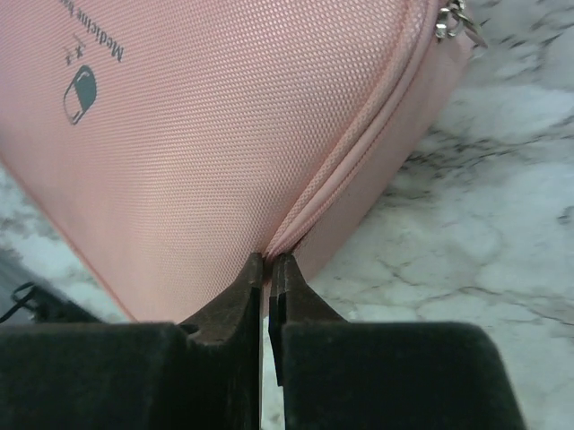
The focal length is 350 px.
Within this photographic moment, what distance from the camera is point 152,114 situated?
148 millimetres

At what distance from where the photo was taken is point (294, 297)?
94mm

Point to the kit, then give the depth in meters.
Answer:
(224, 134), 0.133 meters

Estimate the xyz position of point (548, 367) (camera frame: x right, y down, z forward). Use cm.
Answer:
(13.4, 7.8, 18.0)

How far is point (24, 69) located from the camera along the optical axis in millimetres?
190

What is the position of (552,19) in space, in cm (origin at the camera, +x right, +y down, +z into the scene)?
(11.1, -8.4, 14.8)

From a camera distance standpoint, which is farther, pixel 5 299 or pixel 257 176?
pixel 5 299

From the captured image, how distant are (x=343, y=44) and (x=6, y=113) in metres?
0.225

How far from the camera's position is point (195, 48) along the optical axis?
13.0 cm

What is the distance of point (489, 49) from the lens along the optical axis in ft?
0.531

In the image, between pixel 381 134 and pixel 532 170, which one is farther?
pixel 532 170

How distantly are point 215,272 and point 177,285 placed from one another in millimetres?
30

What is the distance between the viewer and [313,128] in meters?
0.119

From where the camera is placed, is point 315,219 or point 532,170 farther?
point 532,170

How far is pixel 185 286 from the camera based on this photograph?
0.170 m

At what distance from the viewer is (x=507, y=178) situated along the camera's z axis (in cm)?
17.0

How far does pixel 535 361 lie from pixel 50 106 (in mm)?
292

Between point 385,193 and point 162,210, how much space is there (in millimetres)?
122
